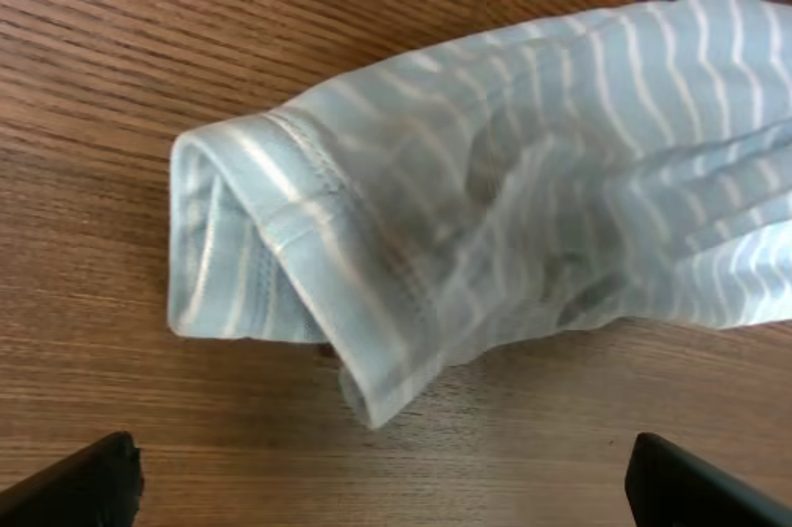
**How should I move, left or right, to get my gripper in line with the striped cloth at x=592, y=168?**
right

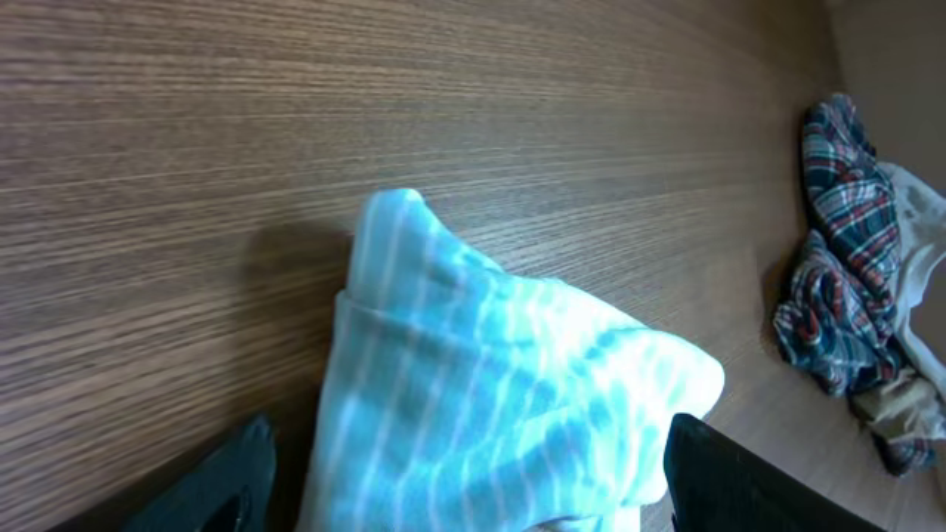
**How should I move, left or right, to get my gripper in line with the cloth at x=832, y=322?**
right

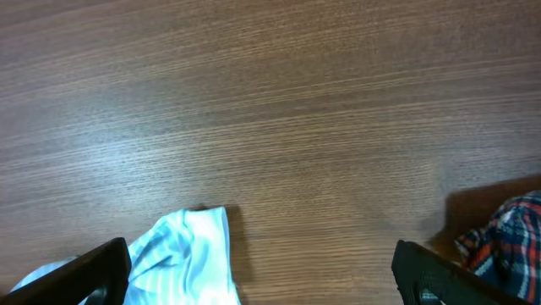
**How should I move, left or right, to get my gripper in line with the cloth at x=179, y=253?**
left

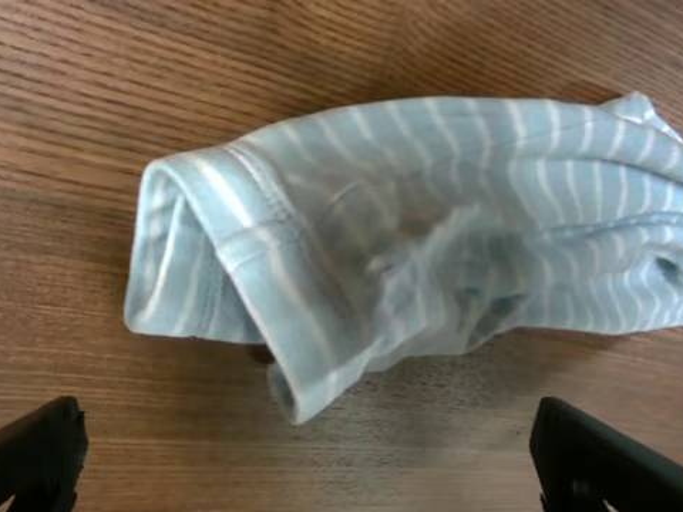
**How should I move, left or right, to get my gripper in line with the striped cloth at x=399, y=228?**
right

